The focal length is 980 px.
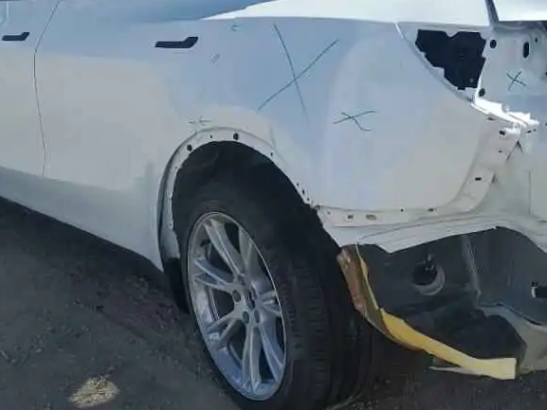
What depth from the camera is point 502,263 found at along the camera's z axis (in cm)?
266

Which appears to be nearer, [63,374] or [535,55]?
[535,55]

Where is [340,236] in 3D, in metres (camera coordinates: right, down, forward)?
(0.19, 0.09, 2.69)

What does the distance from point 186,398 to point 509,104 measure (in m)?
1.70

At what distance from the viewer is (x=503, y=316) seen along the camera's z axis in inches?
104

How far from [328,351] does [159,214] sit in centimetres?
89

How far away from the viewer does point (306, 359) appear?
291 cm

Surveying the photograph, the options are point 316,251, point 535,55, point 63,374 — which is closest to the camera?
point 535,55

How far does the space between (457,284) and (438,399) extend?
745mm

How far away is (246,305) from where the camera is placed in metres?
3.20

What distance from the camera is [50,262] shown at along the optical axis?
4.73 meters

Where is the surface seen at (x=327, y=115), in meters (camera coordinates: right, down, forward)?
(0.15, -0.24, 2.64)

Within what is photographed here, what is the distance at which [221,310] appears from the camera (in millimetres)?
3381

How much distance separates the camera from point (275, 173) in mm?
3011

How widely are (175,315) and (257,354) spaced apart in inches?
36.3

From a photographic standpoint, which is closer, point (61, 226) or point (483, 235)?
point (483, 235)

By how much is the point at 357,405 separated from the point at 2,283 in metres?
2.00

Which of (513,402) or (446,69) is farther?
(513,402)

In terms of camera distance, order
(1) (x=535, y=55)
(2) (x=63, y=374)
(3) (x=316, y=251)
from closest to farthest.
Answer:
(1) (x=535, y=55) → (3) (x=316, y=251) → (2) (x=63, y=374)

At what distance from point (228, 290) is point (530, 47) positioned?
4.41 feet

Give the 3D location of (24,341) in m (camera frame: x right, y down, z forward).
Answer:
(-0.99, 0.54, 3.99)

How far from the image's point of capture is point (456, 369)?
107 inches

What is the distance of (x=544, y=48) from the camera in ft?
7.72
